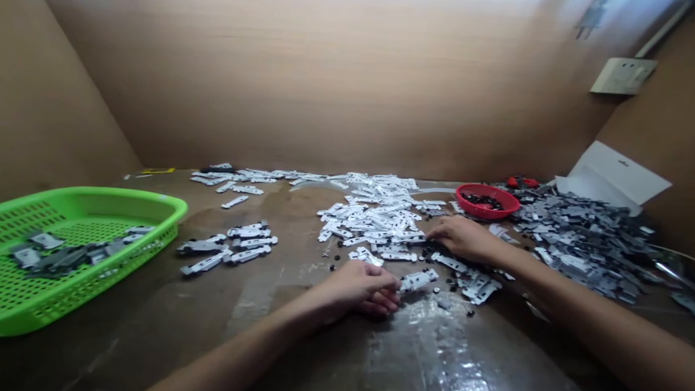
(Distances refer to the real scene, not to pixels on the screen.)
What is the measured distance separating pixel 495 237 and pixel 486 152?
1.257 ft

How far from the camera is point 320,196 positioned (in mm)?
627

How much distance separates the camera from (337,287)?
1.004ft

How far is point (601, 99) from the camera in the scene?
49.8 cm

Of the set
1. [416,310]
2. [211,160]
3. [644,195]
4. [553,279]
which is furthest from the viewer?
[211,160]

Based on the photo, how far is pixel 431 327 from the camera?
0.340 metres

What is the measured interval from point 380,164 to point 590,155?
563 millimetres

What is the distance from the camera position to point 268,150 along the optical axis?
70.5 centimetres

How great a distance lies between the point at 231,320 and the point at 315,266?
0.432ft

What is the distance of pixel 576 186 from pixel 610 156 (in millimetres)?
125

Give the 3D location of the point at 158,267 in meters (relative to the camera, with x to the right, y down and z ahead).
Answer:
(-0.288, 0.144, 0.452)

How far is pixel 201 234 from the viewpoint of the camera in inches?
20.03

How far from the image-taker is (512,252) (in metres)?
0.348

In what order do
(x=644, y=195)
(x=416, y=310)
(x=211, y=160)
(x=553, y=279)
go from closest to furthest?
(x=553, y=279), (x=416, y=310), (x=644, y=195), (x=211, y=160)

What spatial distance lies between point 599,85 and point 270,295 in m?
0.821

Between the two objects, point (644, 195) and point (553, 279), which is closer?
point (553, 279)

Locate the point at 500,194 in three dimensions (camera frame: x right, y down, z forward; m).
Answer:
(0.391, -0.003, 0.607)

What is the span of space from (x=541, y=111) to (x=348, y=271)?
2.103 ft

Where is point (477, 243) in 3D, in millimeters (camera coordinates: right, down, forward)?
(194, 94, 368)

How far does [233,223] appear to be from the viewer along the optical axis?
54.2 centimetres

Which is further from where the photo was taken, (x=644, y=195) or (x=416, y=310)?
(x=644, y=195)

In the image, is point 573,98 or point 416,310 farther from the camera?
point 573,98

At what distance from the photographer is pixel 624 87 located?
45.0 cm
